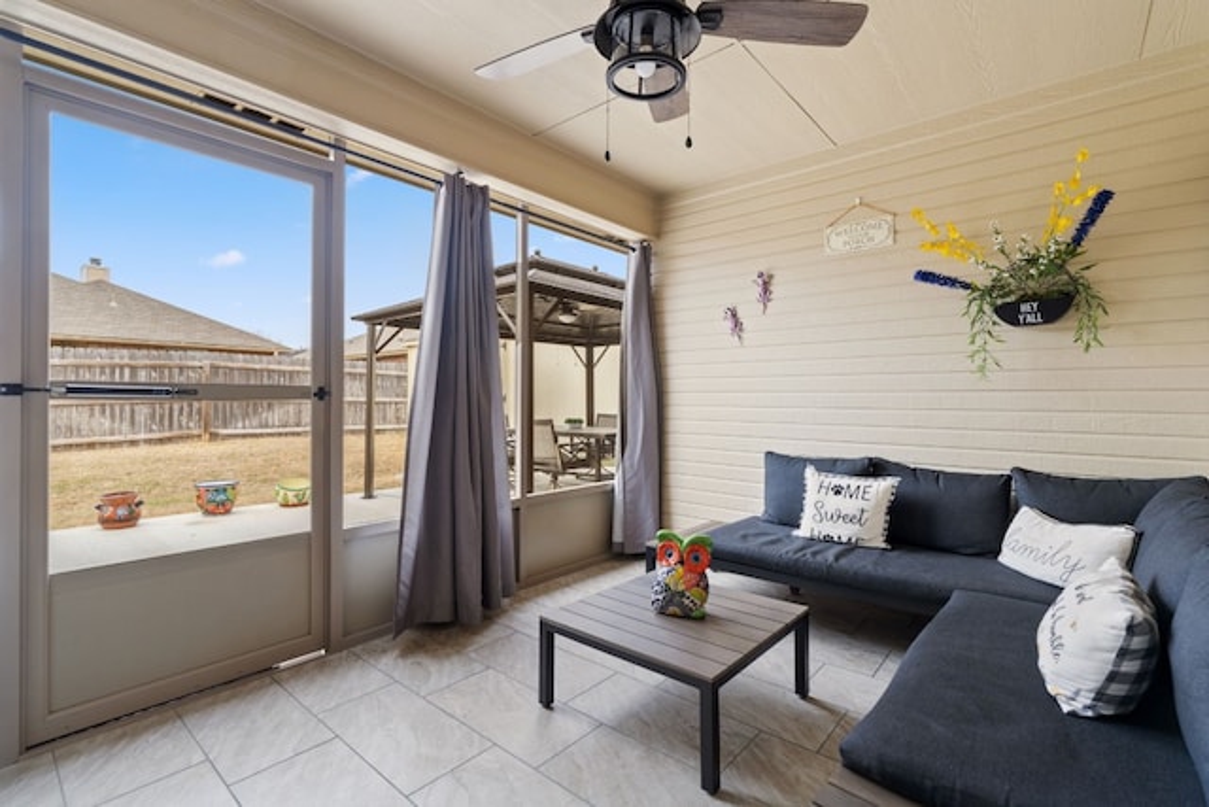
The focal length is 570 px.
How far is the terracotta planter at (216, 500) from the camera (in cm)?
252.3
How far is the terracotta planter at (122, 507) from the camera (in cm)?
227.9
